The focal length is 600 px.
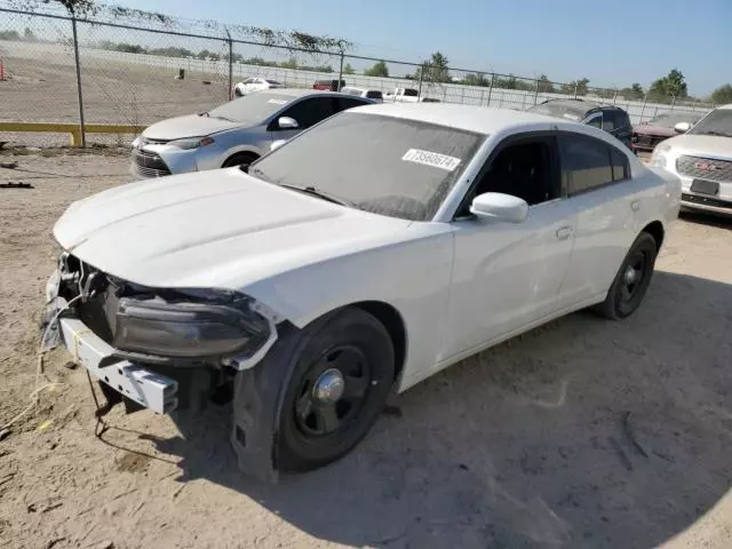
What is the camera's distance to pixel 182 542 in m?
2.41

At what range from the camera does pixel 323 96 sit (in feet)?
29.7

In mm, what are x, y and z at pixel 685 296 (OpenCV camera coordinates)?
(3137, 219, 5930)

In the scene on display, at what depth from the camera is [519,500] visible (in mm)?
2832

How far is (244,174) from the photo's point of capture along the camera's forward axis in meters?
3.93

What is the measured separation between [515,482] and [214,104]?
27.9 m

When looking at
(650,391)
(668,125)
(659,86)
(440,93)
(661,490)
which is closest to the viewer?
(661,490)

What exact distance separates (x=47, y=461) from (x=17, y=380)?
2.60 feet

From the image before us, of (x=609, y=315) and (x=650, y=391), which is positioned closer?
(x=650, y=391)

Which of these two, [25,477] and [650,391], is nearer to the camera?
[25,477]

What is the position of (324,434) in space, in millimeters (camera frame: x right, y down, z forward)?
(-197, 754, 2857)

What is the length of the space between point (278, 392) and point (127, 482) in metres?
0.87

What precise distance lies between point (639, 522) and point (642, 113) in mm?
30242

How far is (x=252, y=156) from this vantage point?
8133 millimetres

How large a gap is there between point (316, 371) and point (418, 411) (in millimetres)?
1001

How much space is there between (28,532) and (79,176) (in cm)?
770

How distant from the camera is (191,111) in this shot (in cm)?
2400

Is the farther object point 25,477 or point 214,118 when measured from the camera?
point 214,118

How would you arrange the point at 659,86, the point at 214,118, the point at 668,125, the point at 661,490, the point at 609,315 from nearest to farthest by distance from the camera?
the point at 661,490 → the point at 609,315 → the point at 214,118 → the point at 668,125 → the point at 659,86

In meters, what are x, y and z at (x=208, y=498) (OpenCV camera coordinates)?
(-0.69, 0.98, 2.66)

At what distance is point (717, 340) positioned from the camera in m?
4.95

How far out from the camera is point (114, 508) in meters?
2.56

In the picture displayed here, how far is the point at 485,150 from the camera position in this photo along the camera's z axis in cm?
342
